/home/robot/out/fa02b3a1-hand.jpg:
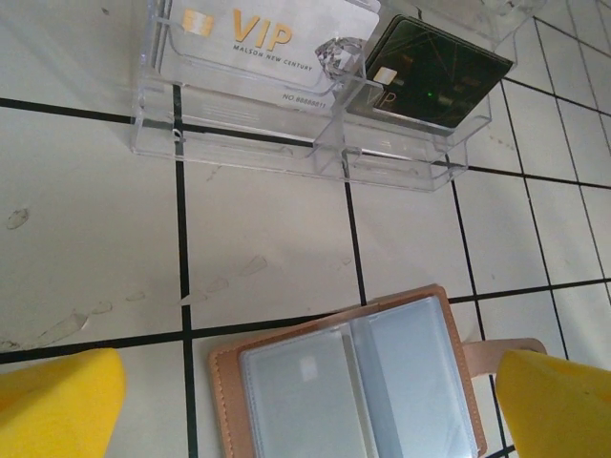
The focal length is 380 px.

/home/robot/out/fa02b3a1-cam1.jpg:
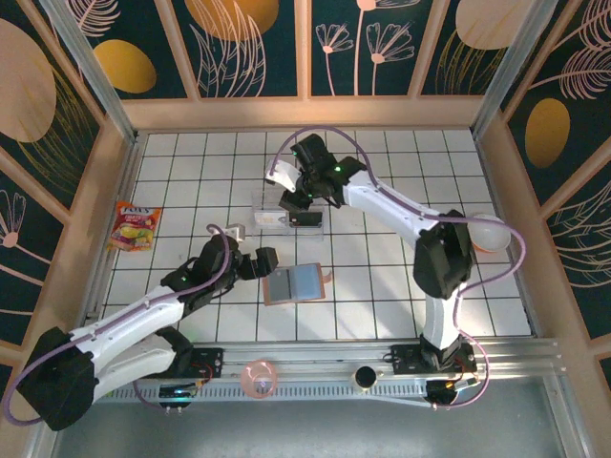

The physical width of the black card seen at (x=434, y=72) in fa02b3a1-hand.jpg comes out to five centimetres.
